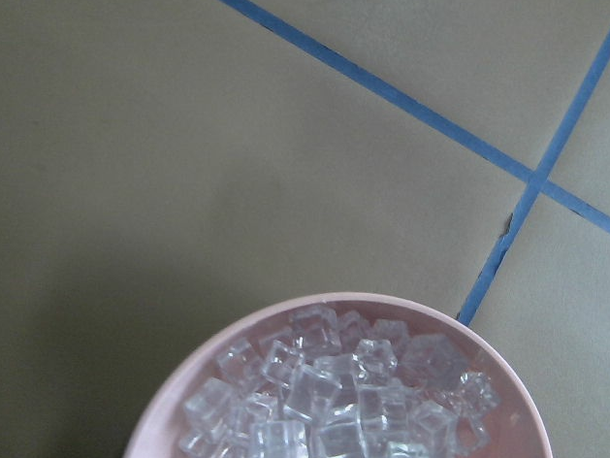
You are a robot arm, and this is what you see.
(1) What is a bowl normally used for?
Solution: It is normally used for holding food or other small items.
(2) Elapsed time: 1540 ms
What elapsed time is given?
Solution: 1540 ms
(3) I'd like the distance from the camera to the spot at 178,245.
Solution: 29.2 cm
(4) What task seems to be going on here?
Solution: The camera seems to be positioned over a container of clear cubes, perhaps to scoop or pick some up.
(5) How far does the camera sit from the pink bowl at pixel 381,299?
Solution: 20.3 cm
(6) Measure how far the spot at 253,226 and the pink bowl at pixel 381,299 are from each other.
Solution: 12.1 cm
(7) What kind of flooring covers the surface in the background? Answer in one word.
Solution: Tile
